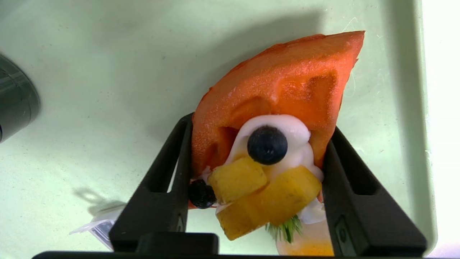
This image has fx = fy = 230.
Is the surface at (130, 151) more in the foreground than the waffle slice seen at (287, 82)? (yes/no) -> No.
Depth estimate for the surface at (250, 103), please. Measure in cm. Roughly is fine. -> Roughly 9 cm.
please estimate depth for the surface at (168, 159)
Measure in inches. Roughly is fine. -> Roughly 4 in.
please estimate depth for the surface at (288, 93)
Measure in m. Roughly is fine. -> Roughly 0.09 m.
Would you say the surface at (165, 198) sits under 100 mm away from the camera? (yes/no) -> Yes.
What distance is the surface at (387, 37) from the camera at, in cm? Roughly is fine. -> Roughly 10 cm.
